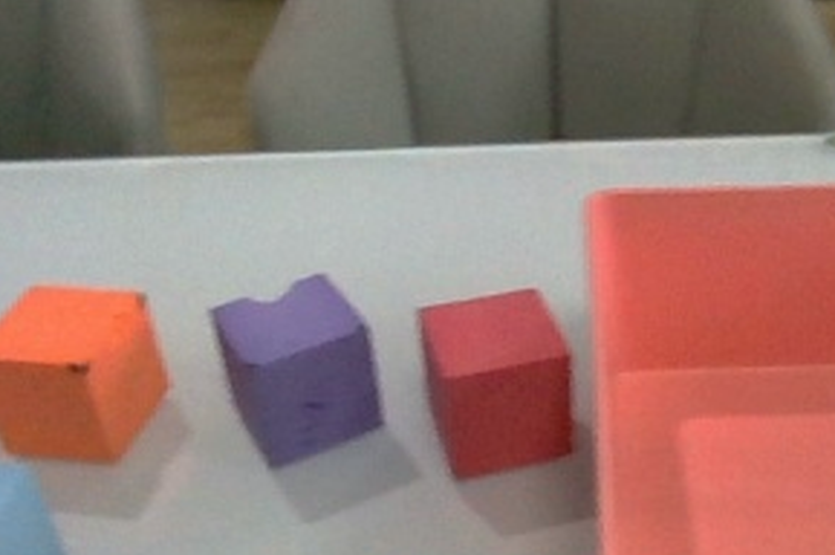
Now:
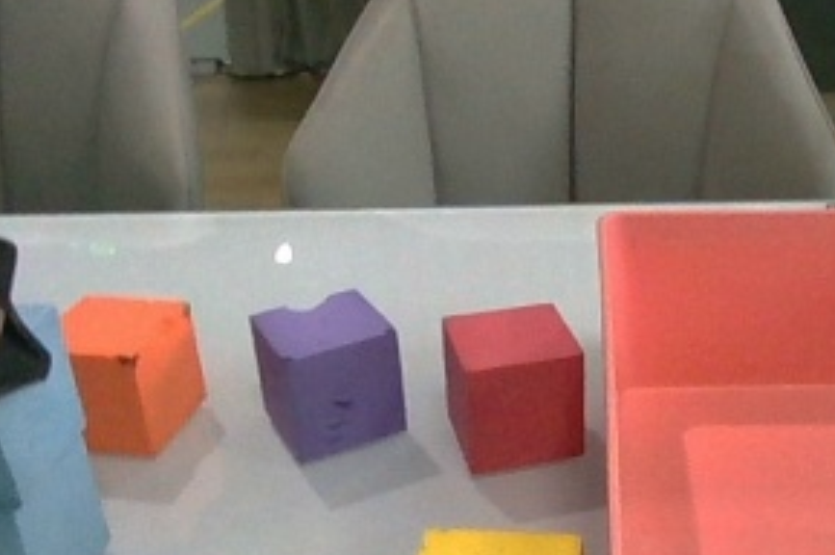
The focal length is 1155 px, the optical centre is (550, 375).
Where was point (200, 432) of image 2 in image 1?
[164, 428]
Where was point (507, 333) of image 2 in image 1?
[487, 328]
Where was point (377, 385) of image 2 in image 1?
[349, 387]
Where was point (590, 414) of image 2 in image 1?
[578, 406]
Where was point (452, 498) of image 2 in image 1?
[433, 507]
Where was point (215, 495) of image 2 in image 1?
[181, 508]
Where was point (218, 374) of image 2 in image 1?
[181, 361]
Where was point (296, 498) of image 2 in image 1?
[268, 510]
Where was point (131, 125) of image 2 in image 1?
[81, 54]
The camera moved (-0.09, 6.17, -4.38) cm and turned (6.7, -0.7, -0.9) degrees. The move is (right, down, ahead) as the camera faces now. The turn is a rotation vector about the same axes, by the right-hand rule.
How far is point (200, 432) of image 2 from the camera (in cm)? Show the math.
Same point in image 1: (164, 428)
Lens distortion: small
With the camera's turn undone = (164, 428) rotated by (-6.7, 0.7, 0.9) degrees = (173, 558)
Shift in y = 558 - 432 = 126 px
Pixels from centre = 558 - 375 = 183 px
Depth = (focal length * move down - pixels from centre * move ahead) / shift = (1155 * 6.17 - 183 * (-4.38)) / 126 = (7126.35 - (-801.54)) / 126 = 7927.89 / 126 = 62.9 cm
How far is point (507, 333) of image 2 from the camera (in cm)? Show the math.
Same point in image 1: (487, 328)
Lens distortion: small
With the camera's turn undone = (487, 328) rotated by (-6.7, 0.7, 0.9) degrees = (501, 462)
Shift in y = 462 - 333 = 129 px
Pixels from centre = 462 - 375 = 87 px
Depth = (focal length * move down - pixels from centre * move ahead) / shift = (1155 * 6.17 - 87 * (-4.38)) / 129 = (7126.35 - (-381.06)) / 129 = 7507.41 / 129 = 58.2 cm
